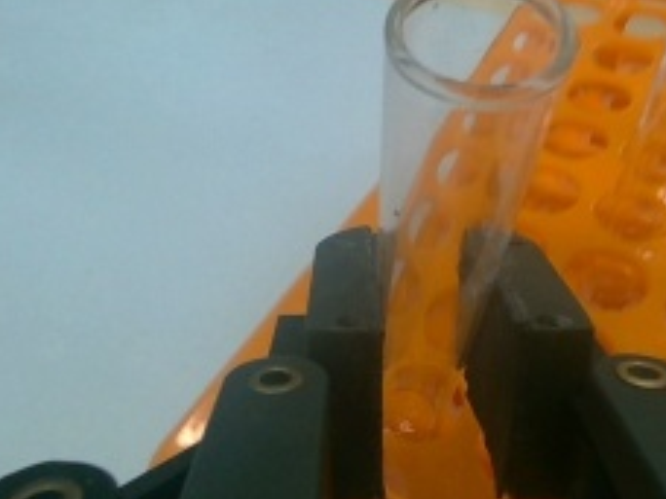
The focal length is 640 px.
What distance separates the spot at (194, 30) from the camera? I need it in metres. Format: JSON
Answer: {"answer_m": 0.349}
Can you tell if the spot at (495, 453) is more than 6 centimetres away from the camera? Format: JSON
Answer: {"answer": true}
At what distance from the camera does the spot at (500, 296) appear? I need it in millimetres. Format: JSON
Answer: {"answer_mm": 81}
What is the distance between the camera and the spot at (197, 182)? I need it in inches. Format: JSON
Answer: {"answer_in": 10.1}
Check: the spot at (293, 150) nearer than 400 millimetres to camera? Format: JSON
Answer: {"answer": true}
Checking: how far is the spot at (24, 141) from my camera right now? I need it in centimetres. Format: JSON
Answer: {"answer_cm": 29.3}
